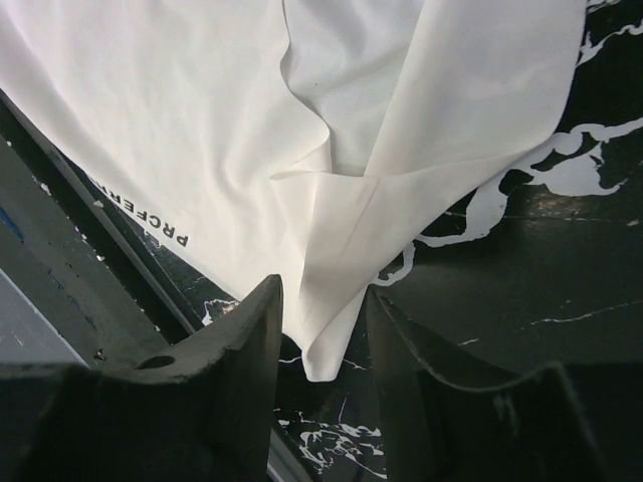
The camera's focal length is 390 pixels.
[request] What's the depth to point (463,254)? Roughly is fine.
[reply] around 6 inches
[request] Estimate the camera's range to point (75,359). Roughly is fine.
[reply] around 13 inches
[request] Depth check: which is nearer the camera, point (38,34) or point (580,60)?
[reply] point (580,60)
[request] From this vantage point, how far off is point (330,433)? Roughly is fine.
[reply] around 9 inches
[request] Range to point (208,92)? Roughly is fine.
[reply] around 6 inches
[request] What is the depth value of point (617,338)? Roughly is fine.
[reply] around 5 inches
[request] What distance separates point (38,34) from point (75,359)? Roughly is fine.
[reply] around 10 inches
